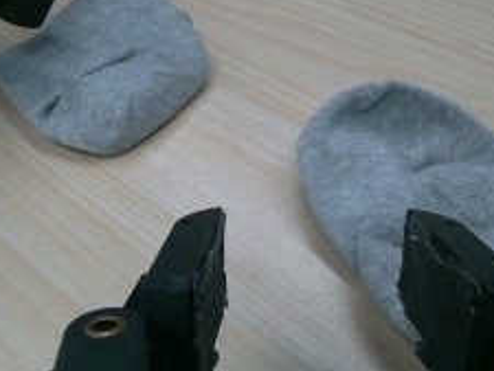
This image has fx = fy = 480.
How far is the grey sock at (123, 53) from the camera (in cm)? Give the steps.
Actual span ~ 8.0 cm
Endpoints: (36, 126), (178, 8)
Apparent span = sqrt((178 - 36)**2 + (126 - 8)**2) = 185 px
Depth = focal length * actual span / apparent span = 480 * 8.0 / 185 = 20.8 cm
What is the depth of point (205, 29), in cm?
22.9
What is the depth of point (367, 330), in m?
0.142
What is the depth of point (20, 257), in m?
0.158
